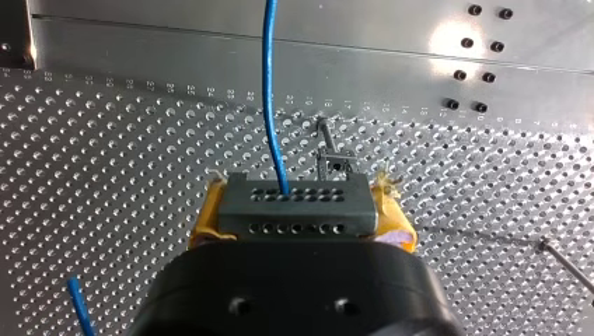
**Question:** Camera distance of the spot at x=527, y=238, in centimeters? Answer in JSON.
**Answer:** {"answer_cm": 51.8}

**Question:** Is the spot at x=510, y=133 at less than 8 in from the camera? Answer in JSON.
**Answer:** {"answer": false}

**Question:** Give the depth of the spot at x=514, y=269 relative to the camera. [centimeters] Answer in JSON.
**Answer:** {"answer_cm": 53.5}

